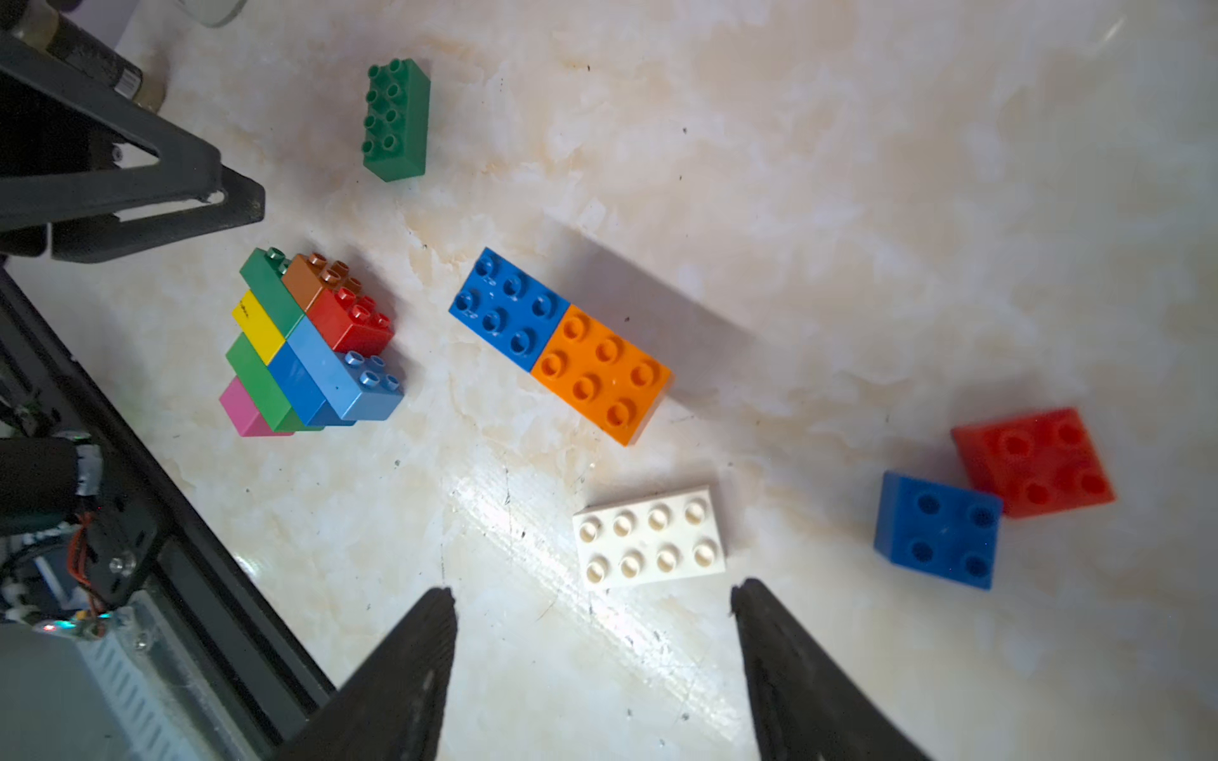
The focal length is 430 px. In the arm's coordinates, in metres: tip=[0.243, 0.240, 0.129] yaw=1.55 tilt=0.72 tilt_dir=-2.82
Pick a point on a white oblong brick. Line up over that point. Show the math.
White oblong brick: pixel (649, 538)
Going straight down, the gripper lands at: (661, 538)
Offset right in the picture ≈ -0.005 m
Offset up in the picture ≈ 0.000 m
Picture right, in the arm's axes = (cos(yaw), sin(yaw)) = (cos(1.55), sin(1.55)) = (0.021, 1.000)
Picture up, in the arm's axes = (-sin(yaw), cos(yaw)) = (-1.000, 0.021)
Move = offset right × picture right + offset up × picture up = -0.005 × (0.021, 1.000) + 0.000 × (-1.000, 0.021) = (0.000, -0.005) m
Target = tip + move = (0.243, 0.240) + (0.000, -0.005) = (0.243, 0.235) m
Length of the move = √(0.000² + (-0.005)²) = 0.005 m
Lined up before moving (within 0.02 m)? 0.005 < 0.02, so yes
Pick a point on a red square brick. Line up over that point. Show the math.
Red square brick: pixel (1034, 460)
Going straight down, the gripper lands at: (661, 538)
Offset right in the picture ≈ 0.139 m
Offset up in the picture ≈ 0.032 m
Picture right, in the arm's axes = (cos(yaw), sin(yaw)) = (cos(1.55), sin(1.55)) = (0.021, 1.000)
Picture up, in the arm's axes = (-sin(yaw), cos(yaw)) = (-1.000, 0.021)
Move = offset right × picture right + offset up × picture up = 0.139 × (0.021, 1.000) + 0.032 × (-1.000, 0.021) = (-0.029, 0.140) m
Target = tip + move = (0.243, 0.240) + (-0.029, 0.140) = (0.214, 0.380) m
Length of the move = √((-0.029)² + 0.140²) = 0.143 m
Lined up before moving (within 0.02 m)? 0.143 ≥ 0.02, so no
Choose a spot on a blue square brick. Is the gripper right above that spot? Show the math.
Blue square brick: pixel (940, 526)
Going straight down, the gripper lands at: (661, 538)
Offset right in the picture ≈ 0.107 m
Offset up in the picture ≈ 0.009 m
Picture right, in the arm's axes = (cos(yaw), sin(yaw)) = (cos(1.55), sin(1.55)) = (0.021, 1.000)
Picture up, in the arm's axes = (-sin(yaw), cos(yaw)) = (-1.000, 0.021)
Move = offset right × picture right + offset up × picture up = 0.107 × (0.021, 1.000) + 0.009 × (-1.000, 0.021) = (-0.007, 0.107) m
Target = tip + move = (0.243, 0.240) + (-0.007, 0.107) = (0.236, 0.347) m
Length of the move = √((-0.007)² + 0.107²) = 0.107 m
Lined up (within 0.02 m)? 0.107 ≥ 0.02, so no
